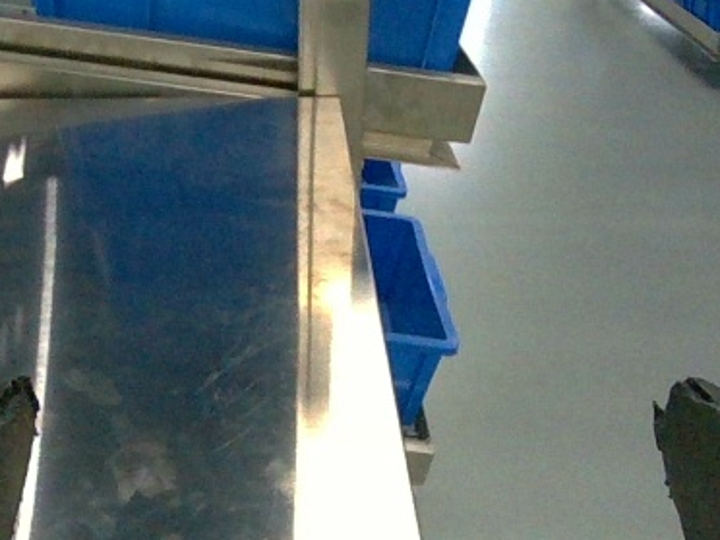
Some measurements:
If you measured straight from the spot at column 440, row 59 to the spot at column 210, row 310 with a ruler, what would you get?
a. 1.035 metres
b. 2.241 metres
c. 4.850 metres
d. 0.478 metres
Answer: d
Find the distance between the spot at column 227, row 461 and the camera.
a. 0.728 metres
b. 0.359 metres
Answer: b
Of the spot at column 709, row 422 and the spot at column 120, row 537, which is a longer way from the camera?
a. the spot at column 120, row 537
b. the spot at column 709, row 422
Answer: a
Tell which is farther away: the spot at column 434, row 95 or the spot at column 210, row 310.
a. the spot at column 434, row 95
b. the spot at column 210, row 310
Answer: a
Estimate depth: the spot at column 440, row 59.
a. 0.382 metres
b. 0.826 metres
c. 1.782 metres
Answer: b
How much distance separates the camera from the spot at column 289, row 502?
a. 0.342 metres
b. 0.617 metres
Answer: a
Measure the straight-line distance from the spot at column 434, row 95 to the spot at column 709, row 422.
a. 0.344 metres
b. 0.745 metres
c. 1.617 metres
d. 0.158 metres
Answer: b
